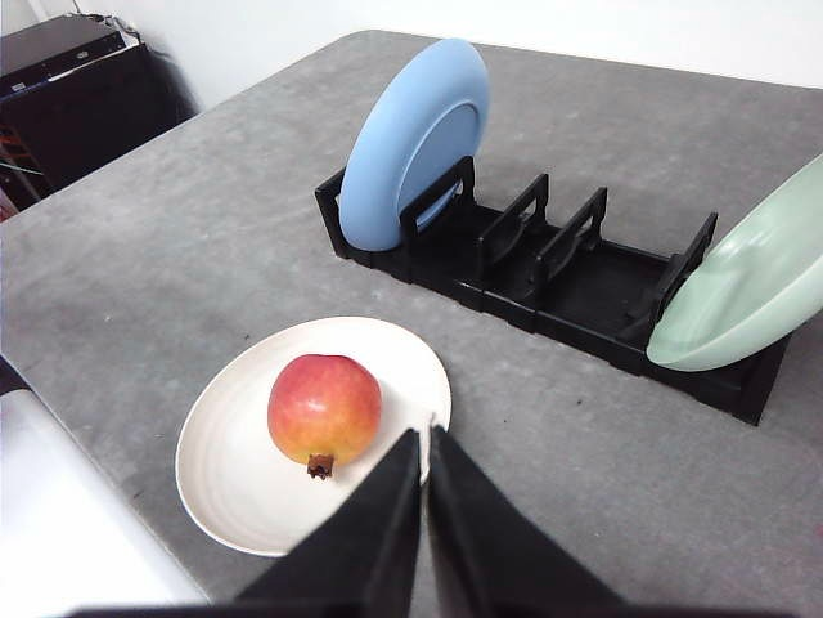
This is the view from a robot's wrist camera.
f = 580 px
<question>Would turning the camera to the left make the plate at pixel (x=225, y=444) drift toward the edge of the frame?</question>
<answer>no</answer>
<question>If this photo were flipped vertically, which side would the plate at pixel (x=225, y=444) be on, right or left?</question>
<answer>left</answer>
